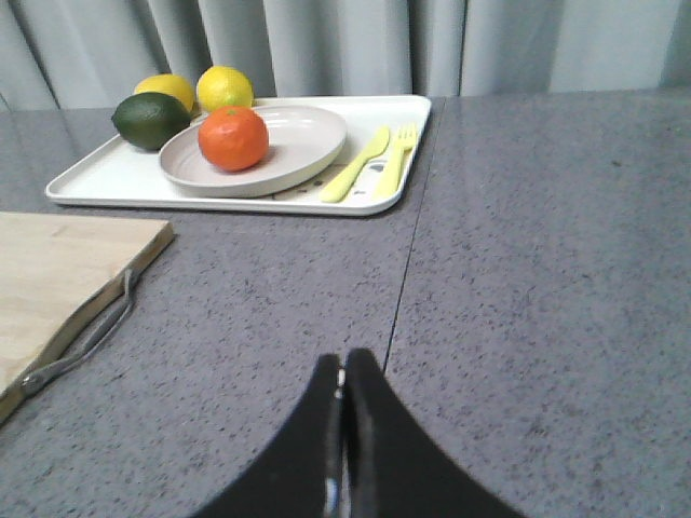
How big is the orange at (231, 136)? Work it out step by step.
True size ≈ 6.6 cm
Edges: (209, 114), (257, 162)
Apparent size = √((257 - 209)² + (162 - 114)²) = 68 px
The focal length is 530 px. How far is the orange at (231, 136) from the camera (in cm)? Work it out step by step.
Distance = focal length × true size / apparent size = 530 × 6.6 / 68 = 51.4 cm
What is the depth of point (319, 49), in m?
0.73
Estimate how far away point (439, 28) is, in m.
0.65
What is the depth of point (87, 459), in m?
0.29
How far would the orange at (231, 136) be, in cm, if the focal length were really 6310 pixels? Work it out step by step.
Distance = focal length × true size / apparent size = 6310 × 6.6 / 68 = 612.4 cm
